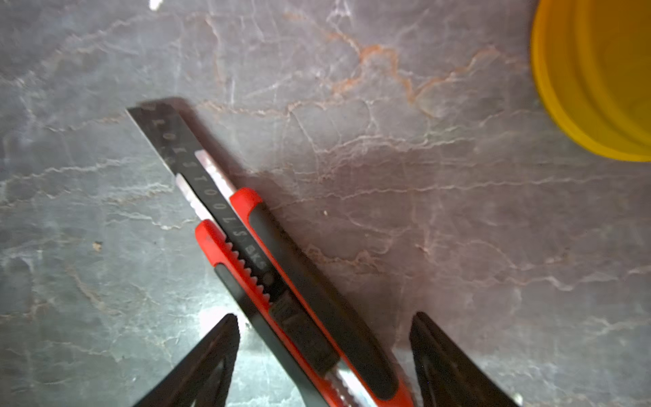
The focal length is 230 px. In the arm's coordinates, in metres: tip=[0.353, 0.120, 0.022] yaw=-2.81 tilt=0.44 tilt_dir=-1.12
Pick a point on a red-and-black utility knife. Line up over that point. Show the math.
Red-and-black utility knife: pixel (324, 345)
Spot straight below the gripper: (318, 328)
Error right in the image ≈ 0.003 m
Error up in the image ≈ -0.002 m
Image right, in the arm's axes = (cos(yaw), sin(yaw)) = (cos(-2.81), sin(-2.81)) = (-0.946, -0.326)
Image up, in the arm's axes = (-sin(yaw), cos(yaw)) = (0.326, -0.946)
Move = error right × image right + error up × image up = 0.003 × (-0.946, -0.326) + (-0.002) × (0.326, -0.946) = (-0.003, 0.001) m
New position = tip + move = (0.353, 0.120) + (-0.003, 0.001) = (0.350, 0.121) m
Length of the move = √((-0.003)² + 0.001²) = 0.003 m
Already lined up (within 0.02 m)? 0.003 < 0.02, so yes
